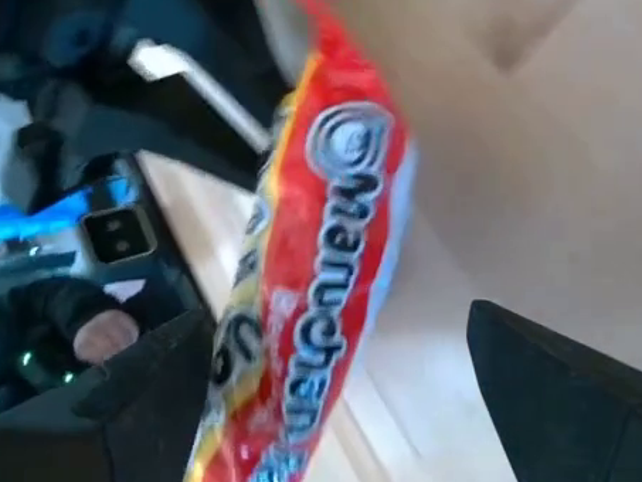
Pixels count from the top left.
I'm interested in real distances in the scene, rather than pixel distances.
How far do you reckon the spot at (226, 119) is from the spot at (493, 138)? 9.4 cm
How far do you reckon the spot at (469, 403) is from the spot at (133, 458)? 11.8 cm
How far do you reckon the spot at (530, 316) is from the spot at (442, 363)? 3.9 cm
